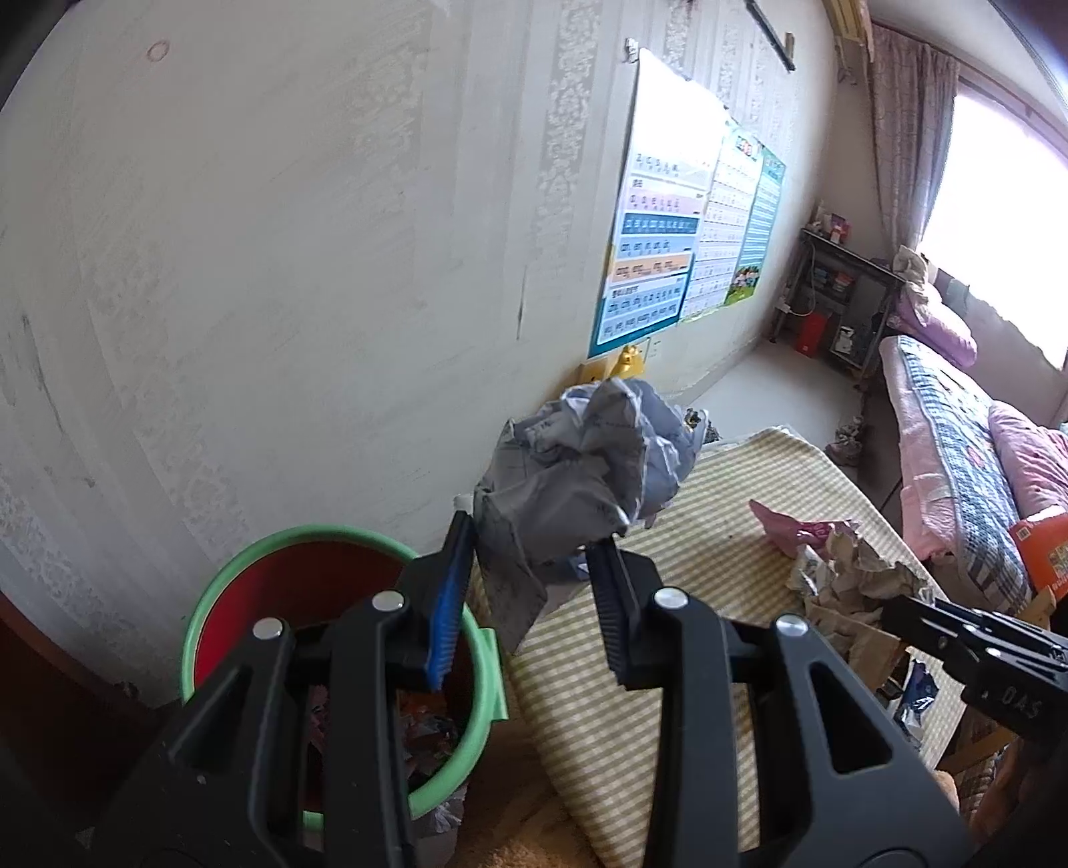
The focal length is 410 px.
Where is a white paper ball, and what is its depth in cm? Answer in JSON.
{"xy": [588, 460], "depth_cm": 10.6}
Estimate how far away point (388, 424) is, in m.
0.503
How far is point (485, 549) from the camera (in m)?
0.116
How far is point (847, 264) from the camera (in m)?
1.852
